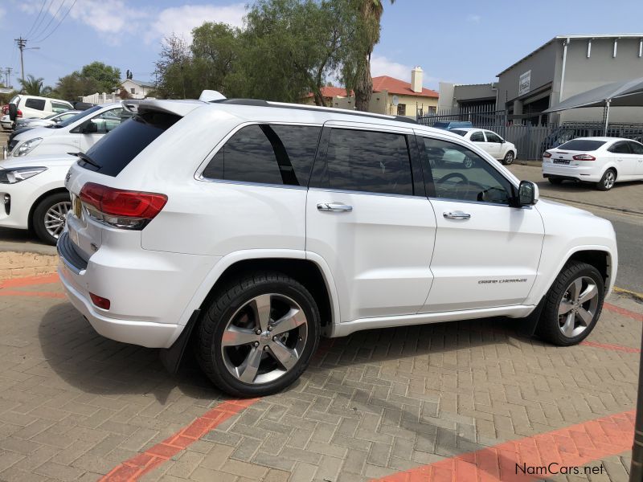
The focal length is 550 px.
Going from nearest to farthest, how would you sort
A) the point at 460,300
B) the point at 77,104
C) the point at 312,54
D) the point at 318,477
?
the point at 318,477 < the point at 460,300 < the point at 77,104 < the point at 312,54

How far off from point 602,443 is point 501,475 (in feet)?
2.78

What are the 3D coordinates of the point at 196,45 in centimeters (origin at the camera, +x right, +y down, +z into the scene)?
(-996, -1560, 4372)

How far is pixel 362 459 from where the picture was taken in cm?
299

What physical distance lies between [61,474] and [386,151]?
276 cm

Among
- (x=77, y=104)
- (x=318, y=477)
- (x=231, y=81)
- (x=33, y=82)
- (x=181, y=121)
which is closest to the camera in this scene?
(x=318, y=477)

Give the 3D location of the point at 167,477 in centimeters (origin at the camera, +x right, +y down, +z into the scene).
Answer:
(-77, 118, 273)

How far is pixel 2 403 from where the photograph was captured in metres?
3.33

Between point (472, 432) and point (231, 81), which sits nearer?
point (472, 432)

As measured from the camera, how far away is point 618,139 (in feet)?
58.5

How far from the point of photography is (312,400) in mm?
3607

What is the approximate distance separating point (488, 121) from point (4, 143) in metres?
23.8

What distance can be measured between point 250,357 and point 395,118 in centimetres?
206

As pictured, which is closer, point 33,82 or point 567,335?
point 567,335

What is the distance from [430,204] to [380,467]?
1823 millimetres

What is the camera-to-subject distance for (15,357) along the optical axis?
3.98 meters

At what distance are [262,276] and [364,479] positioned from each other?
128 centimetres

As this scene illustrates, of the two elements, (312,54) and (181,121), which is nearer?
(181,121)

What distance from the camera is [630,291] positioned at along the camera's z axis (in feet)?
23.1

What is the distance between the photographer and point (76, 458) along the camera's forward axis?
111 inches

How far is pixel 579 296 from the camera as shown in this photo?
4852mm

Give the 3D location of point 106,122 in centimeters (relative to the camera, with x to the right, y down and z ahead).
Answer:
(-368, -203, 938)

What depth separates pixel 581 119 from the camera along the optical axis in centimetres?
3002
